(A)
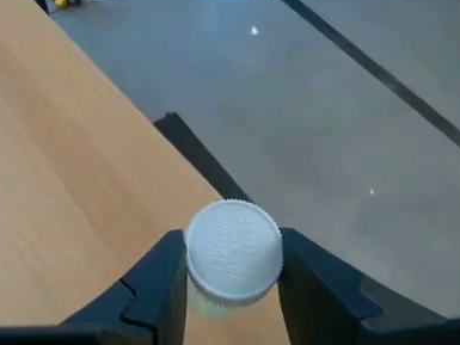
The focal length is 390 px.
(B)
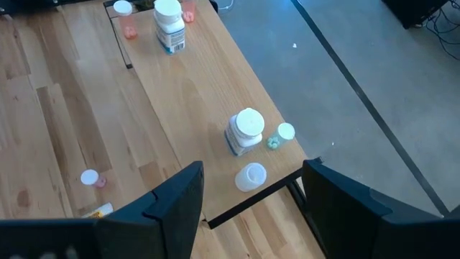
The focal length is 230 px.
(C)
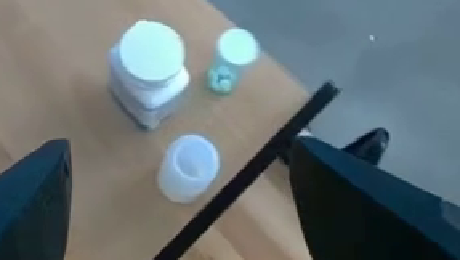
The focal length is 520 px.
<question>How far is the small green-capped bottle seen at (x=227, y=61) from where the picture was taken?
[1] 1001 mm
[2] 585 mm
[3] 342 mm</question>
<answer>3</answer>
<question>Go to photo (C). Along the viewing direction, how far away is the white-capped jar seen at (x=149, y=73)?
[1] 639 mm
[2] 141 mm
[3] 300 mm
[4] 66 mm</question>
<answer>3</answer>
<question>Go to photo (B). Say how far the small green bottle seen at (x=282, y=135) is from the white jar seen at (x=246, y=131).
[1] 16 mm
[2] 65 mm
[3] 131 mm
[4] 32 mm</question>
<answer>2</answer>
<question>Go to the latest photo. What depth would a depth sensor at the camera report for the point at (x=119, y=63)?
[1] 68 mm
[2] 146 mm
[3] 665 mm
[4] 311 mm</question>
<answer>4</answer>
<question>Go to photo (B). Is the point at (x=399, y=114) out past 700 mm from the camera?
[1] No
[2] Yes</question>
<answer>2</answer>
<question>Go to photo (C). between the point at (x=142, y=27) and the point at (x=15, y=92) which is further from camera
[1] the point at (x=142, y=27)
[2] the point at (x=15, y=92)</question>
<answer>2</answer>
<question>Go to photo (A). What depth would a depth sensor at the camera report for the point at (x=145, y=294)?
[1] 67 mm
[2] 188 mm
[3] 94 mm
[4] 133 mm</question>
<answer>1</answer>
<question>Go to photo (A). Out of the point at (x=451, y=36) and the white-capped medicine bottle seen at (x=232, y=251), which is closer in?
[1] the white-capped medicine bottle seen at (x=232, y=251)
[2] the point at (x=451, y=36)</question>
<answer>1</answer>
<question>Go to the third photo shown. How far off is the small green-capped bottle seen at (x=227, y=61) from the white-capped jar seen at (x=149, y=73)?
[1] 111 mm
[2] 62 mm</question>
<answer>2</answer>
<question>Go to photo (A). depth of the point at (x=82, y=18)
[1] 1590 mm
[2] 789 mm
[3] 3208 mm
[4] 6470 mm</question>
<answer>1</answer>
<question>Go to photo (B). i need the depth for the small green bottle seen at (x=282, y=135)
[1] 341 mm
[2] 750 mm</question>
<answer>1</answer>
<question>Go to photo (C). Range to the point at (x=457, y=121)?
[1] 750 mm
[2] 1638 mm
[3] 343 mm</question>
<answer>2</answer>
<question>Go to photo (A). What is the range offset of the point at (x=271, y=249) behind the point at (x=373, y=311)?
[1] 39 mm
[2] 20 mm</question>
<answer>1</answer>
